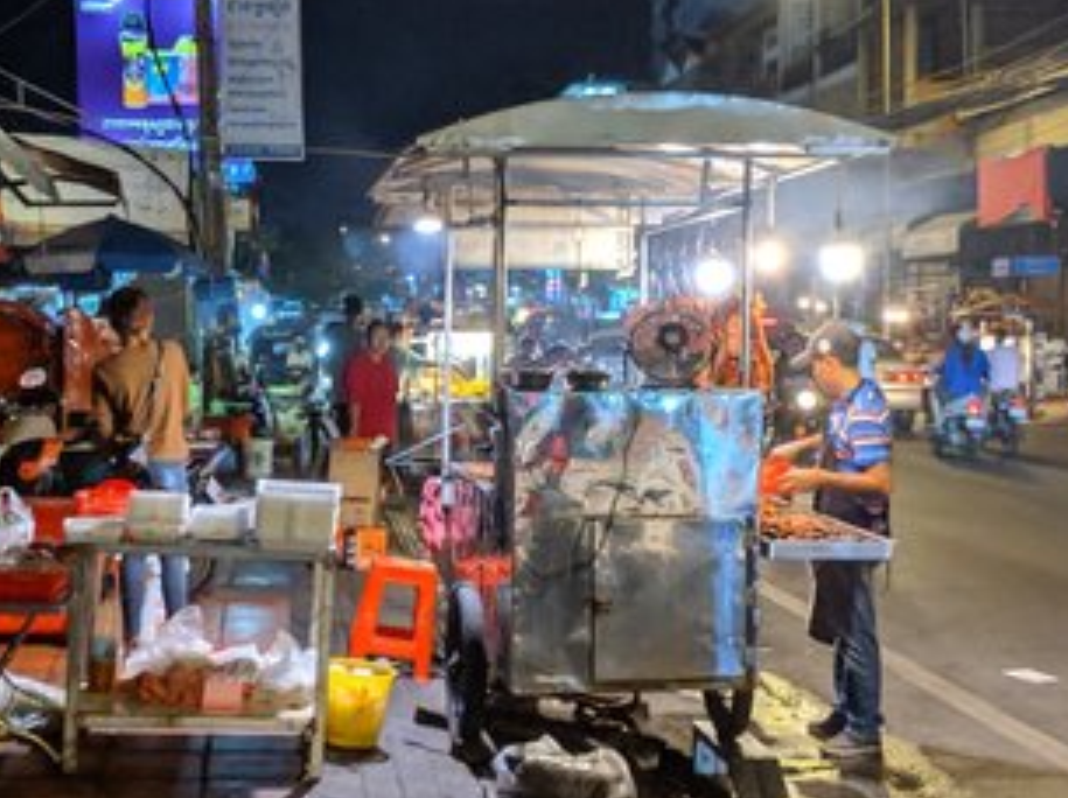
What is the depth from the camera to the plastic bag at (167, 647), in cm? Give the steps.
Opposite edges: (122, 662), (214, 642)
True size across the view ≈ 37.4 cm
Size in pixels = √((214 - 122)² + (662 - 642)²) = 94 px
Focal length ≈ 1560 px
Distance from the camera = focal length · true size / size in pixels = 1560 · 37.4 / 94 = 620.7 cm
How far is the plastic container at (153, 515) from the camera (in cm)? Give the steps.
Opposite edges: (125, 516), (189, 516)
True size across the view ≈ 24.6 cm
Size in pixels = 189 - 125 = 64 px
Distance from the camera = focal length · true size / size in pixels = 1560 · 24.6 / 64 = 599.6 cm
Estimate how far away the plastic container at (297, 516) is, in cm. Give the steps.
Opposite edges: (253, 513), (340, 513)
True size across the view ≈ 33.4 cm
Size in pixels = 340 - 253 = 87 px
Distance from the camera = focal length · true size / size in pixels = 1560 · 33.4 / 87 = 598.9 cm
